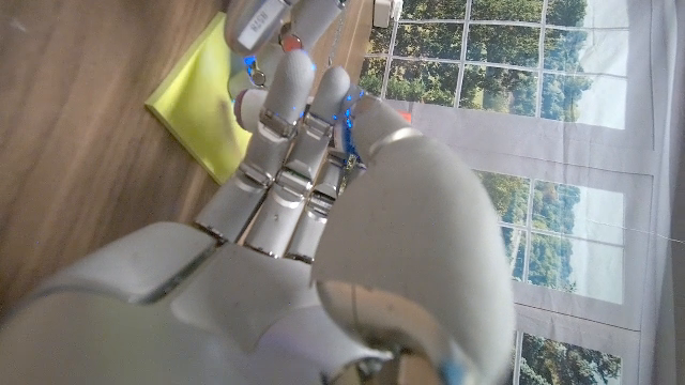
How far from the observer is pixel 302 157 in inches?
4.20

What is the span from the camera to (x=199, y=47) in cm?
13.7

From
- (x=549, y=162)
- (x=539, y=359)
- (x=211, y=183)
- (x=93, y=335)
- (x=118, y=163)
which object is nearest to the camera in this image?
(x=93, y=335)

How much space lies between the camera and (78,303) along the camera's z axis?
0.156 ft

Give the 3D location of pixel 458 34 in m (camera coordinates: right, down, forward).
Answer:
(0.312, -0.430, 0.668)

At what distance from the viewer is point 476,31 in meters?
0.66

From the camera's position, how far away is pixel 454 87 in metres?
0.64

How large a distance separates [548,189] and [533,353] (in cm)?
34.1

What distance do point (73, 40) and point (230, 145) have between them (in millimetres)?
96

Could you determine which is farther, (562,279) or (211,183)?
(562,279)

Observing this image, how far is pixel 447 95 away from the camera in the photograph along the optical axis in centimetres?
63.6

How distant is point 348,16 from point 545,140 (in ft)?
1.75

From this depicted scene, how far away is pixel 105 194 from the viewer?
0.11m

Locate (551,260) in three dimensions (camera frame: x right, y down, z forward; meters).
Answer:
(0.464, 0.125, 0.541)

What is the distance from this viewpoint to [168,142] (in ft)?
0.45

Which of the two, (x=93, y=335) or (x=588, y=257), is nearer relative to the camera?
(x=93, y=335)

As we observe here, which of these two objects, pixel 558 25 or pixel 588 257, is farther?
pixel 558 25

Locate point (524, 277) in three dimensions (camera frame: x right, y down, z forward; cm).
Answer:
(40.3, 16.0, 54.1)

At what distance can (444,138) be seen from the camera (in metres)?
0.61

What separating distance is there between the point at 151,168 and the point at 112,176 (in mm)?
19

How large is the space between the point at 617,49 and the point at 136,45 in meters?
0.97

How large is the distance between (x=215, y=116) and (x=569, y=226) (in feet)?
2.37

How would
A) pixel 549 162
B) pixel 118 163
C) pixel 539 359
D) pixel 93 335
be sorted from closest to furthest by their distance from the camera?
1. pixel 93 335
2. pixel 118 163
3. pixel 539 359
4. pixel 549 162
